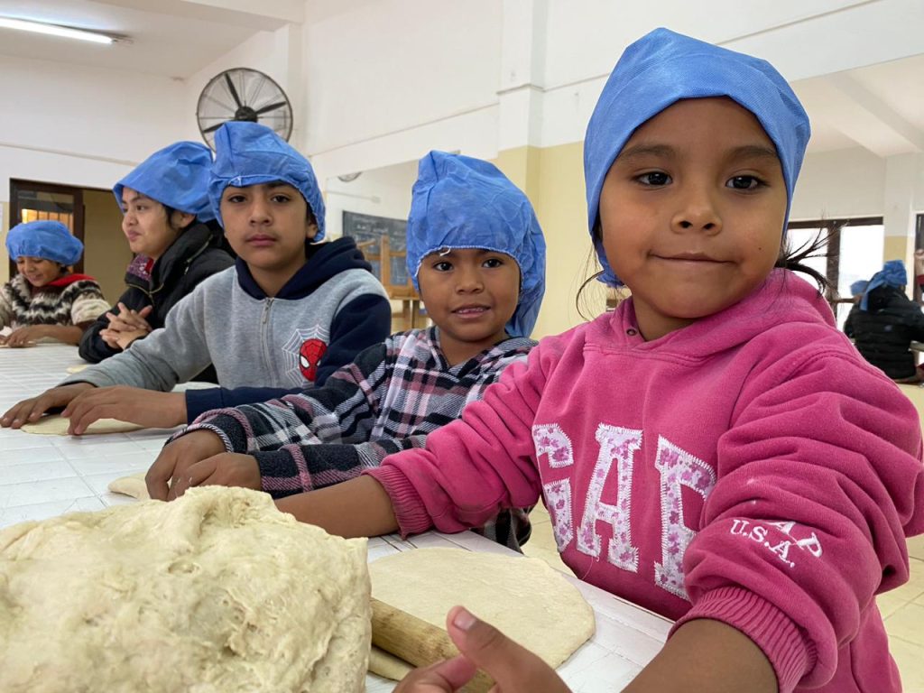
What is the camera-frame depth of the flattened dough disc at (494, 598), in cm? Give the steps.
Edges: (371, 606), (592, 607)
Actual size across the view ≈ 21.1 cm
Apparent size = √((592 − 371)² + (607 − 606)²) = 221 px
Focal length ≈ 690 px
Distance = focal length × actual size / apparent size = 690 × 21.1 / 221 = 65.9 cm
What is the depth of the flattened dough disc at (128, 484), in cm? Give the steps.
Edges: (108, 487), (146, 487)
Actual size across the view ≈ 5.3 cm
Apparent size = 146 − 108 = 38 px
Distance = focal length × actual size / apparent size = 690 × 5.3 / 38 = 96.2 cm
